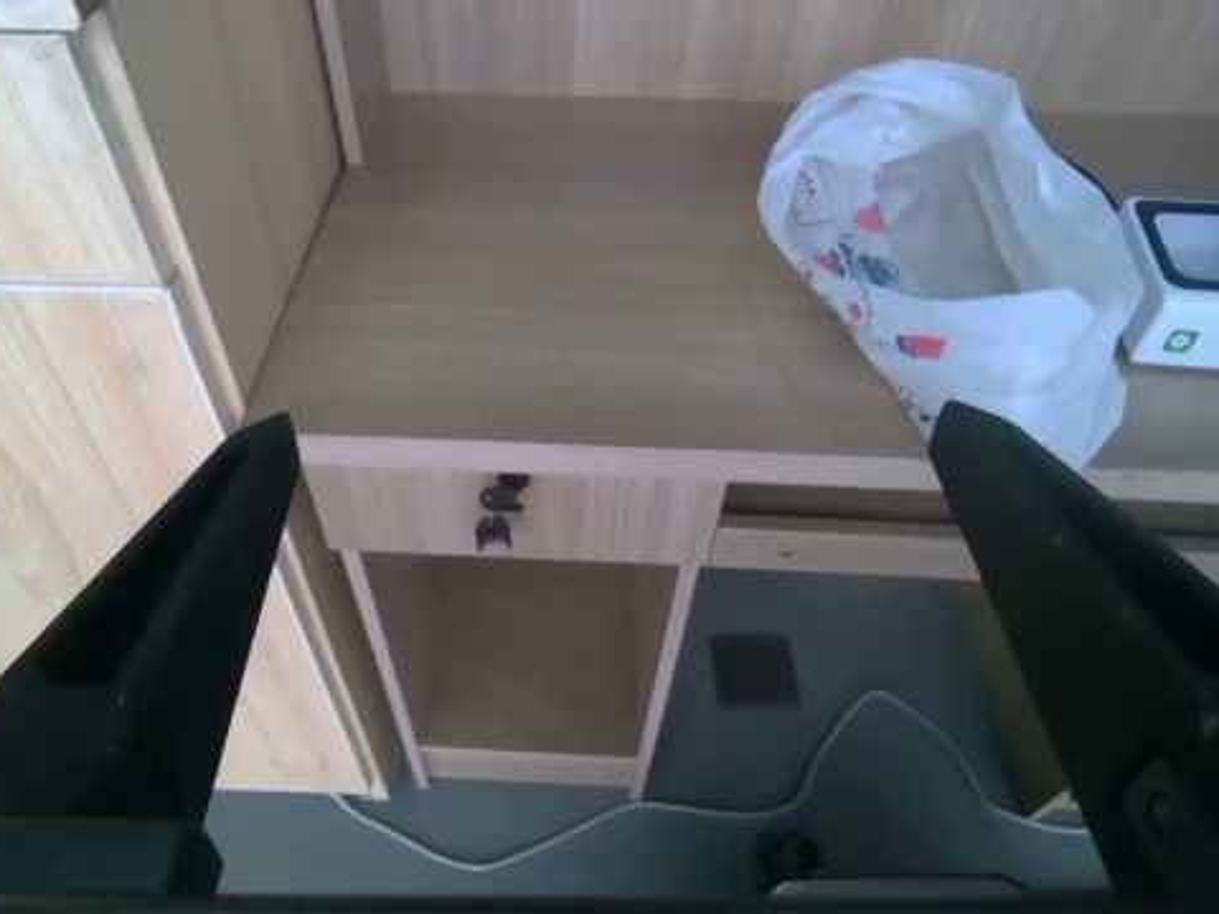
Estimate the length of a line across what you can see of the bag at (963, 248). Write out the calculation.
Actual size ≈ 32.2 cm
Edges: (834, 83), (1109, 436)
Size in pixels = √((1109 − 834)² + (436 − 83)²) = 447 px
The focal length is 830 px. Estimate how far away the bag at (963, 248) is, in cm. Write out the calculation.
Distance from the camera = focal length × actual size ÷ size in pixels = 830 × 32.2 ÷ 447 = 59.8 cm
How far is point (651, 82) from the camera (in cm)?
77.5
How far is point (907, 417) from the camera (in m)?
0.538
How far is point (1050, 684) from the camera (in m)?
0.098
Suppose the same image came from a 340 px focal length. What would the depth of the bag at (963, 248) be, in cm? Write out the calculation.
Distance from the camera = focal length × actual size ÷ size in pixels = 340 × 32.2 ÷ 447 = 24.5 cm
